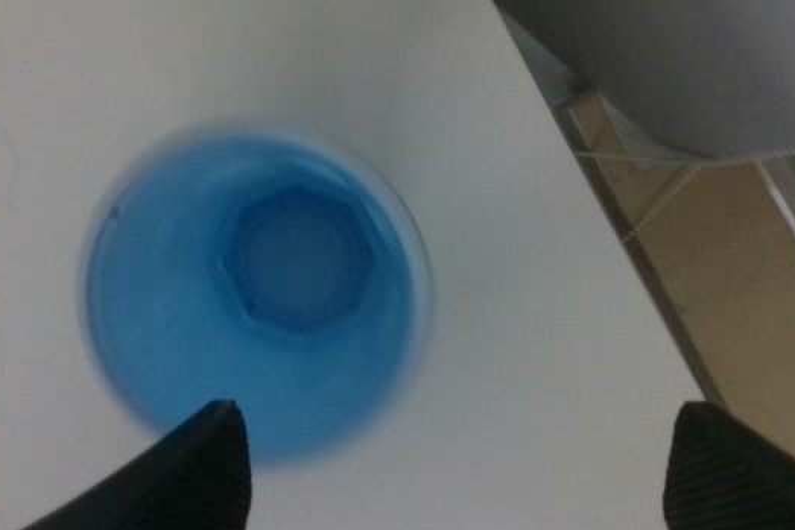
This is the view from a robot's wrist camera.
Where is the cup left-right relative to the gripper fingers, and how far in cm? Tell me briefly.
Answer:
5.6 cm left, approximately.
